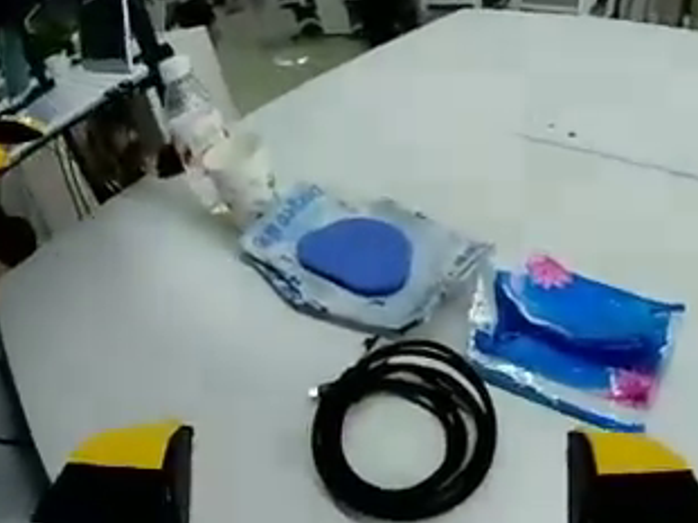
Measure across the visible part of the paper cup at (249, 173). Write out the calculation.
Physical size ≈ 5.4 cm
Edges: (219, 191), (268, 163)
Size in pixels = √((268 - 219)² + (191 - 163)²) = 56 px
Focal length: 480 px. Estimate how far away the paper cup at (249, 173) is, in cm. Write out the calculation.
Depth = focal length × physical size / size in pixels = 480 × 5.4 / 56 = 46.3 cm
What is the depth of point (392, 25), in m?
3.340
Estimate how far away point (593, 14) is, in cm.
235.6
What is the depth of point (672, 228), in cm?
35.3
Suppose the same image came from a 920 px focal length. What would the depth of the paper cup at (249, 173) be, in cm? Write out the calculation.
Depth = focal length × physical size / size in pixels = 920 × 5.4 / 56 = 88.7 cm
